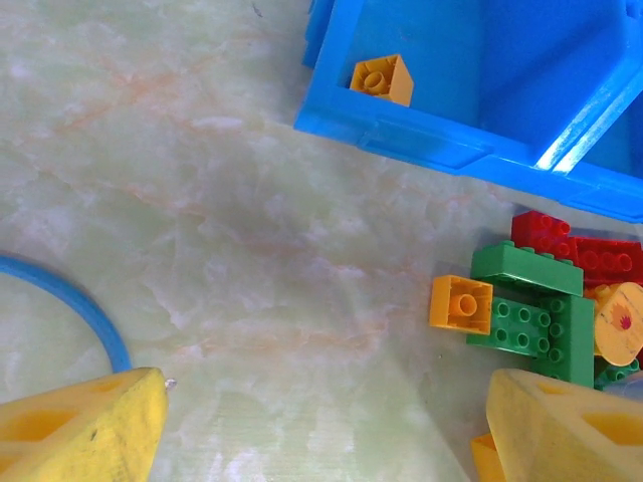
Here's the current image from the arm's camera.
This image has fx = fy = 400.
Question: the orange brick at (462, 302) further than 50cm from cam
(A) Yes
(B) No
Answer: (B) No

